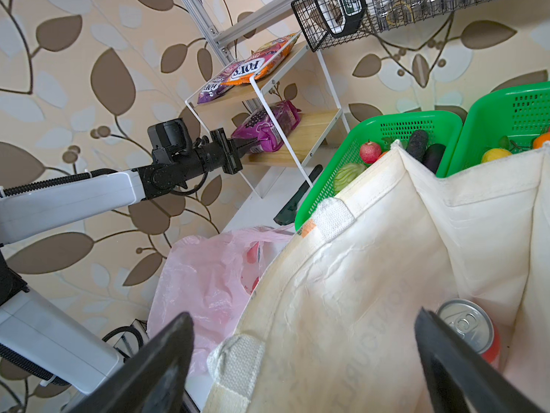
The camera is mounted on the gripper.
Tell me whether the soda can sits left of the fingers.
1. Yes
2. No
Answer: 2
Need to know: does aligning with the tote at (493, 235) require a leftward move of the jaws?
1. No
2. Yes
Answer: 1
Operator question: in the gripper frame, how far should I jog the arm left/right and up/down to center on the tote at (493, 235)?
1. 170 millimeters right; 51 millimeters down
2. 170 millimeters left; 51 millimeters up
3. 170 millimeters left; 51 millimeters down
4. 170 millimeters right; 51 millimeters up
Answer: 1
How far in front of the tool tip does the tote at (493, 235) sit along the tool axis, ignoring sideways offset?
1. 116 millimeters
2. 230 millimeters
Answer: 1
